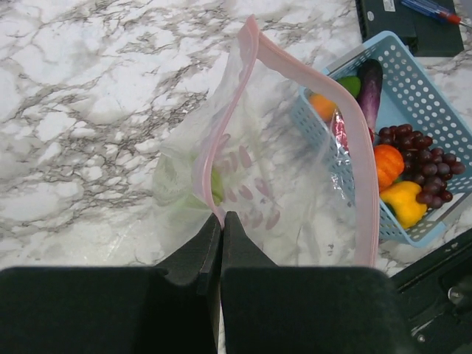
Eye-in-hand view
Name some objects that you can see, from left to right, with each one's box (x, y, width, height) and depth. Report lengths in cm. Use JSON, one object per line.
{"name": "blue plastic basket", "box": [291, 32, 181, 215], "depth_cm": 50.6}
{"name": "green vegetable", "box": [337, 76, 24, 22], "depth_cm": 47.3}
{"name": "purple eggplant", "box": [357, 59, 26, 72], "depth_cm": 49.6}
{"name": "orange pumpkin", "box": [374, 145, 30, 47], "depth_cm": 43.0}
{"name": "dark red grape bunch", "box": [378, 124, 87, 85], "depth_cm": 44.9}
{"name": "yellow bell pepper", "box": [380, 181, 48, 48], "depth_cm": 43.4}

